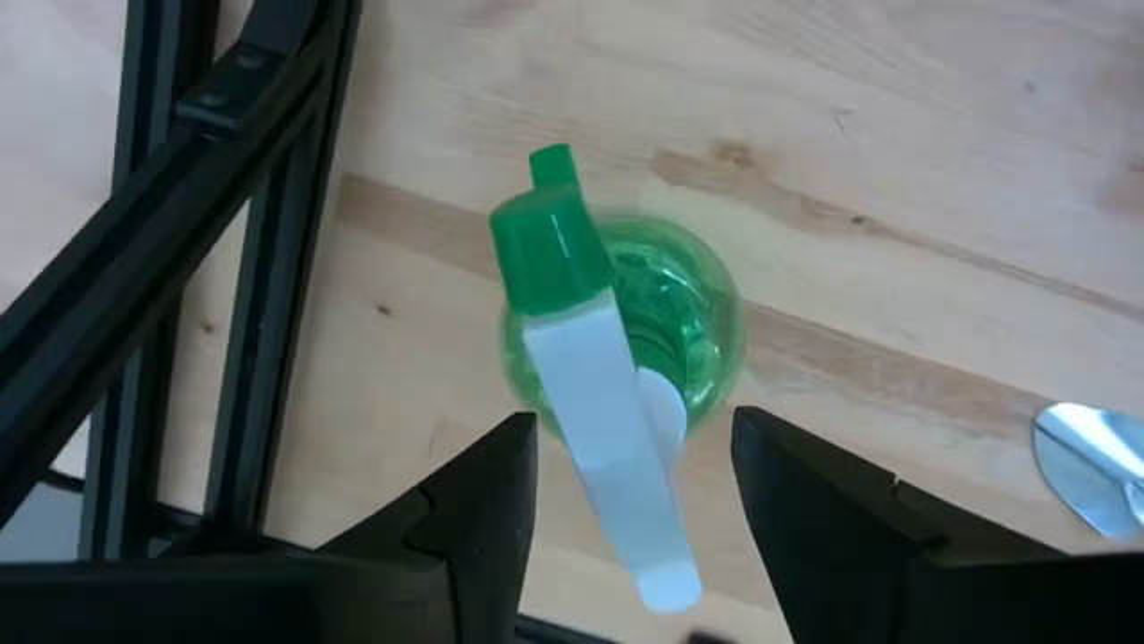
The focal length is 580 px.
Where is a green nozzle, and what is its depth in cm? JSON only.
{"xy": [555, 260], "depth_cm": 7.9}
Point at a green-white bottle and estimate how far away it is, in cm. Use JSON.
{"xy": [637, 392], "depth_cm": 9.2}
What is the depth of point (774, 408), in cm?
26.0
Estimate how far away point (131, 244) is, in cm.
14.8
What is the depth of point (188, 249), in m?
0.159
